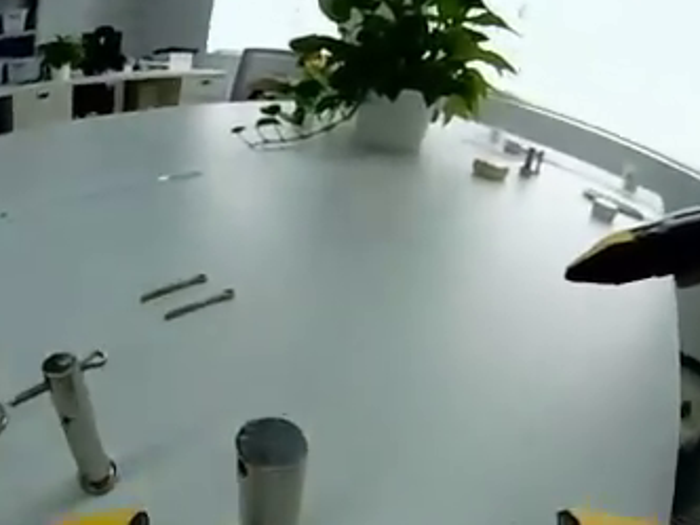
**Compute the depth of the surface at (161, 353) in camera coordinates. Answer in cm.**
23

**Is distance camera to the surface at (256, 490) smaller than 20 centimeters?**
yes

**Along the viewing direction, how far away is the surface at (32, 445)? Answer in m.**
0.15

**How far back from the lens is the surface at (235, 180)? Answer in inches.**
21

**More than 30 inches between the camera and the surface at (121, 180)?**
no

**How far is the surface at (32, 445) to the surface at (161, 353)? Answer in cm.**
9

